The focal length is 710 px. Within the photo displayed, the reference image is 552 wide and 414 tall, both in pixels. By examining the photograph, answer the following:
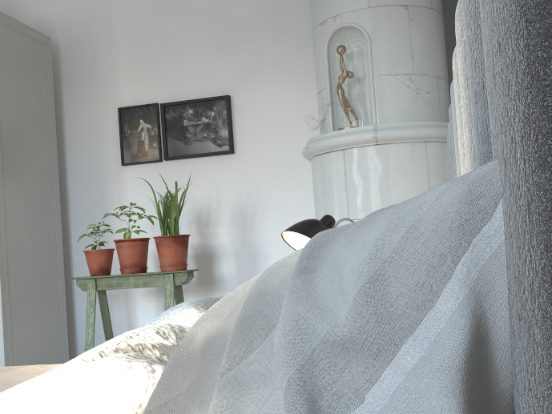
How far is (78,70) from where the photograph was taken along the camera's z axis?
4.26 meters

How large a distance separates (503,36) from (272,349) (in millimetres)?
226

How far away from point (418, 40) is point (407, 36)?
0.06m

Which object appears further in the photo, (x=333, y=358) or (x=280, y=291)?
(x=280, y=291)

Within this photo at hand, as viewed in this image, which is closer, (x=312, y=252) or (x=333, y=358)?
(x=333, y=358)

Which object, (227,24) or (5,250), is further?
(227,24)

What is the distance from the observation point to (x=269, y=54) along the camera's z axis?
157 inches

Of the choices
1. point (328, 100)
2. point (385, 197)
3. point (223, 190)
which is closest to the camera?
point (385, 197)

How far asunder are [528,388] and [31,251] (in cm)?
374

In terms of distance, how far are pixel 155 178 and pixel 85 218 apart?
1.63 feet

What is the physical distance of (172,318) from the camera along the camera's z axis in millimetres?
1226

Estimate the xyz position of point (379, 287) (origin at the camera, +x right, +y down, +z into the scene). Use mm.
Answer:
(57, 44, 388)

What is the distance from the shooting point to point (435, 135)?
3.05m

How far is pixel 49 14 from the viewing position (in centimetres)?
432

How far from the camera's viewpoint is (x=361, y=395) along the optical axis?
388 mm

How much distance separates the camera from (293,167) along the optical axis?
12.9 ft

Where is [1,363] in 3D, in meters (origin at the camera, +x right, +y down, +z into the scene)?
(-1.35, 0.77, 3.45)

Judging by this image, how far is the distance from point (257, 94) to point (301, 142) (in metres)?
0.38

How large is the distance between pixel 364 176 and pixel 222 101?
1270 mm

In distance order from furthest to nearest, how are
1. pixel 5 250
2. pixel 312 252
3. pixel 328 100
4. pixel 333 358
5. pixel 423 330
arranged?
1. pixel 5 250
2. pixel 328 100
3. pixel 312 252
4. pixel 333 358
5. pixel 423 330

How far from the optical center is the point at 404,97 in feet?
10.2

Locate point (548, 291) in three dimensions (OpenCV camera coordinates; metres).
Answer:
(0.11, 0.03, 0.28)

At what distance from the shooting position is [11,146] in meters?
3.68
